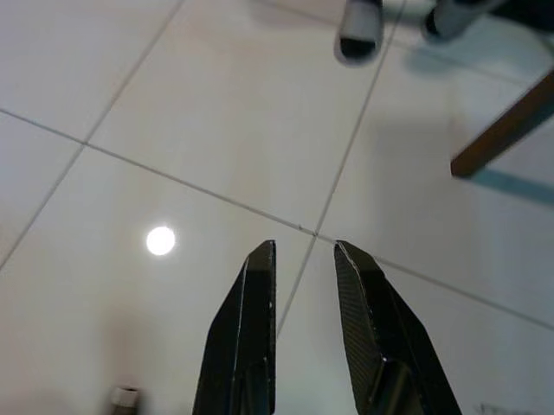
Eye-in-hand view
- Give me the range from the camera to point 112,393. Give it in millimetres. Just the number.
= 679
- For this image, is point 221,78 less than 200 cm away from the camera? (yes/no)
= Yes
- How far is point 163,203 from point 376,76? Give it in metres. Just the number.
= 0.622
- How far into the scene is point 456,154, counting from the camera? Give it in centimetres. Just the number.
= 85.2
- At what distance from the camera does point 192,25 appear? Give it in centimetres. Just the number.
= 95.3
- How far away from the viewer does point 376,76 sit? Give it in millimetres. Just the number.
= 911
